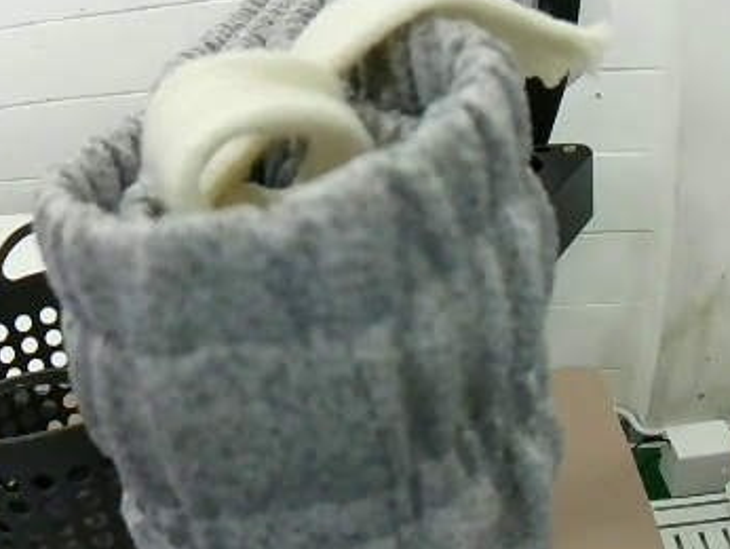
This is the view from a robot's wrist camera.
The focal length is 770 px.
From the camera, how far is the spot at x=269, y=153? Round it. roughly 7 centimetres
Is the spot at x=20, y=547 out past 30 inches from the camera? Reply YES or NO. NO
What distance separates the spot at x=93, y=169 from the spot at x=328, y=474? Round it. roughly 4 centimetres
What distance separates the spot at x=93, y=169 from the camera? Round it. roughly 8 centimetres
